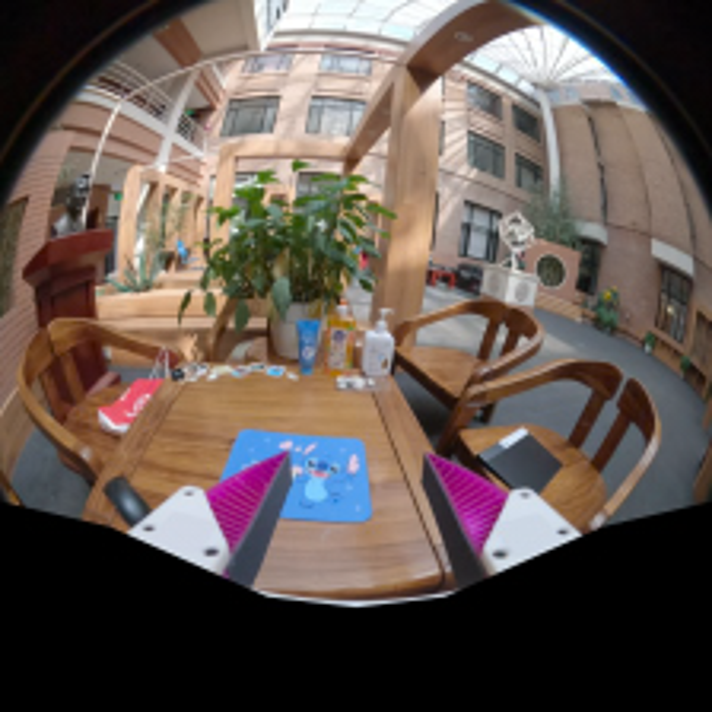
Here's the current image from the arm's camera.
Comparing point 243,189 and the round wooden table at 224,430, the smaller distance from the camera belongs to the round wooden table at 224,430.
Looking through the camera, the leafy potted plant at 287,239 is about 106.2 cm away.
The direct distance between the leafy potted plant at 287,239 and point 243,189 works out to 30.6 cm.
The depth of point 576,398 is 200.8 cm.
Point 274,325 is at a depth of 121.5 cm.
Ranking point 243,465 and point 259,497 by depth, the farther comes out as point 243,465.
